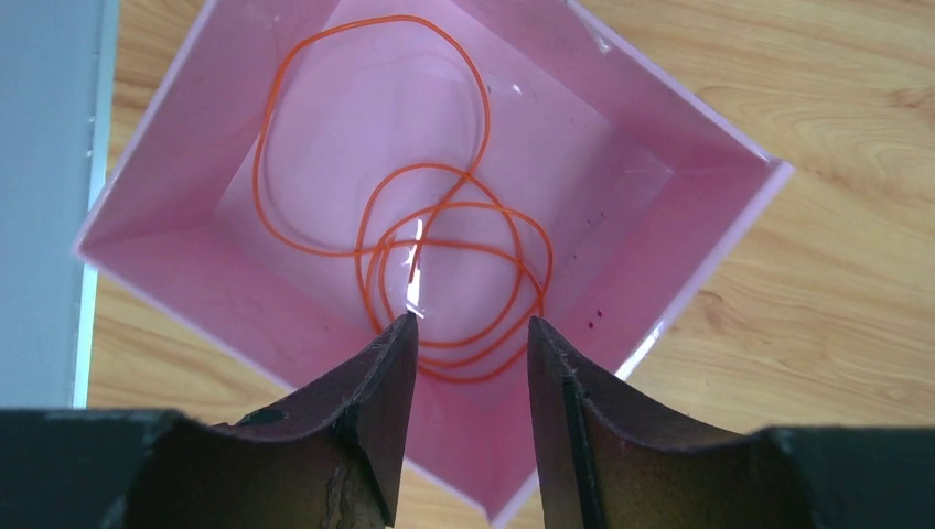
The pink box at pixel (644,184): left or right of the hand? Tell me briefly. I'm going with right.
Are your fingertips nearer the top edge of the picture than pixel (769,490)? Yes.
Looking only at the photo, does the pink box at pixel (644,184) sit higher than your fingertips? Yes.
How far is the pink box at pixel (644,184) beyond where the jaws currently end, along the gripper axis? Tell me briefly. Roughly 0.080 metres.
